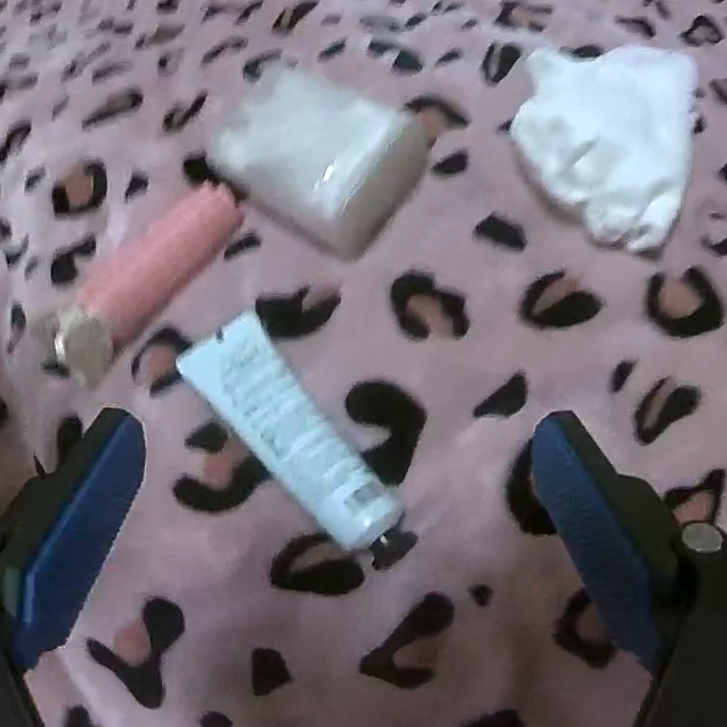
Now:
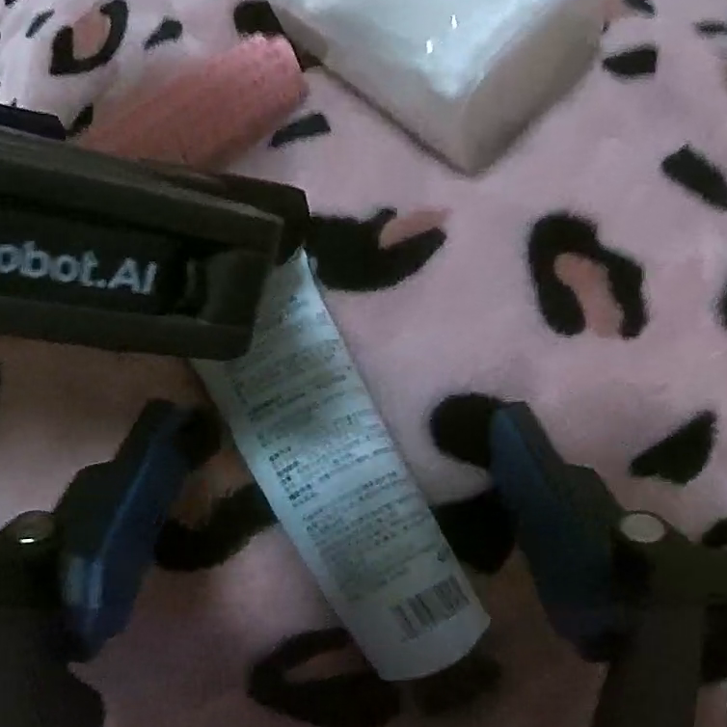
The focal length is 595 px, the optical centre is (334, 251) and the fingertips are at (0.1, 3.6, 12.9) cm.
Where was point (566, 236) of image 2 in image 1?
[414, 286]
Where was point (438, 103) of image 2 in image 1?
[324, 223]
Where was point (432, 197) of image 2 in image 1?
[331, 275]
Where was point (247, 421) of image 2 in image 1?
[243, 419]
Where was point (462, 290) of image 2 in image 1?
[354, 327]
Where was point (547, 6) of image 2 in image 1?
[381, 150]
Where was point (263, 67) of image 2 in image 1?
[213, 209]
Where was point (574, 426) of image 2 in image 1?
[432, 394]
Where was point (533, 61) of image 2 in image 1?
[379, 185]
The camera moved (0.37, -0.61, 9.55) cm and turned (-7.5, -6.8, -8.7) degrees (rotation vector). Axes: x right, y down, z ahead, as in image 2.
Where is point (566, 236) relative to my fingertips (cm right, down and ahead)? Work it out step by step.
Match in image 1: (414, 286)
Lens distortion: too large to triangulate
Depth by eye ≈ 13.6 cm
Right of the camera ≈ 5.6 cm
Down from the camera ≈ -0.4 cm
Offset = (right, down, depth) - fingertips = (5.6, -0.4, 13.6) - (0.1, 3.6, 12.9) = (5.5, -4.0, 0.7) cm
Between the fingers? no
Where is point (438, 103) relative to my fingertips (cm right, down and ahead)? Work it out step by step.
Match in image 1: (324, 223)
Lens distortion: too large to triangulate
Depth by eye ≈ 13.5 cm
Right of the camera = (x - centre x) · depth / focal length = (438 - 334) · 13.5 / 595 = 2.4 cm
Down from the camera = (y - centre y) · depth / focal length = (103 - 251) · 13.5 / 595 = -3.4 cm
Offset = (right, down, depth) - fingertips = (2.4, -3.4, 13.5) - (0.1, 3.6, 12.9) = (2.3, -7.0, 0.6) cm
Between the fingers? no
